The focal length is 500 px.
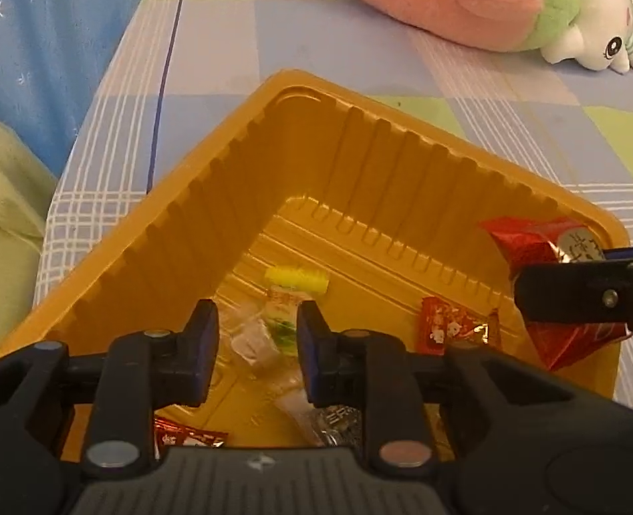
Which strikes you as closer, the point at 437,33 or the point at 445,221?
the point at 445,221

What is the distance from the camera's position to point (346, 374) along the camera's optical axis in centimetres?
10.2

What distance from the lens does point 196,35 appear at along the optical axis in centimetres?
39.9

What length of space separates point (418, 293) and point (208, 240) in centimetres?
11.6

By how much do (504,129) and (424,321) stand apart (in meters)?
0.20

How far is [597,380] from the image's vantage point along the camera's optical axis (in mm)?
180

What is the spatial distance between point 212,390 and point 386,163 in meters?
0.15

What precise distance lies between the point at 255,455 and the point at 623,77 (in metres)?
0.58

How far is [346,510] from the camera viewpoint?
55mm

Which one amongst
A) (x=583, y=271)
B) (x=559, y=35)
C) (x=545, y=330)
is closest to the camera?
(x=583, y=271)

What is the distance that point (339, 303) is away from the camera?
0.26 meters

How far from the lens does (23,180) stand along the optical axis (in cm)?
62.1

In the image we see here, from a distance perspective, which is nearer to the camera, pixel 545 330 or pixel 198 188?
pixel 545 330

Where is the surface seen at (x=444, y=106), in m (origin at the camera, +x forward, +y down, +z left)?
(0.376, -0.117, -0.104)

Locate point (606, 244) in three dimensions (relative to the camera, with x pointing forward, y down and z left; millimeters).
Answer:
(229, -2, -152)

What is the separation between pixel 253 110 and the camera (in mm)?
240

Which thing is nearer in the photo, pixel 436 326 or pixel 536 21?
pixel 436 326

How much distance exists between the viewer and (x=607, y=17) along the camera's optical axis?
1.288 ft

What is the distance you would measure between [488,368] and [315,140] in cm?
20.1

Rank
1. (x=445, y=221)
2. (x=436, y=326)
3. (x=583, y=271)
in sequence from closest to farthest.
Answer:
(x=583, y=271) < (x=436, y=326) < (x=445, y=221)

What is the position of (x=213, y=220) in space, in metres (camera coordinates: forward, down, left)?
(0.232, -0.017, 0.049)

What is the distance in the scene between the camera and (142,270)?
7.82 inches

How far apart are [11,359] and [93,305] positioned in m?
0.10
